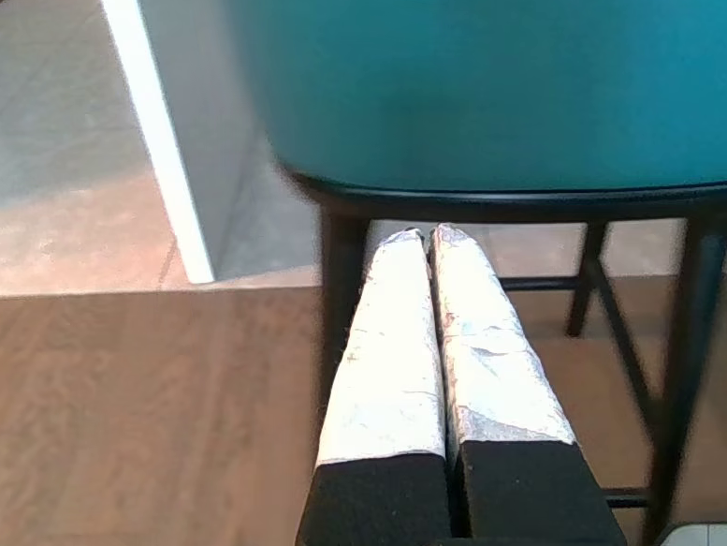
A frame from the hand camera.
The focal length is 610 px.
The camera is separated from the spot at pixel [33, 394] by 0.936 m.
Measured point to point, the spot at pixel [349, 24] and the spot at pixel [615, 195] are 0.187 m apart.
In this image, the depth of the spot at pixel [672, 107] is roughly 0.303 m.
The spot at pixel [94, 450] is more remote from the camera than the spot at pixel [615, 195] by 0.505 m.
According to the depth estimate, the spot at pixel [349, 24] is 0.271 m from the camera.
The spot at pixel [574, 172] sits 0.340 m from the camera.
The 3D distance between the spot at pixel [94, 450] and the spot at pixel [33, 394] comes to 0.161 m.
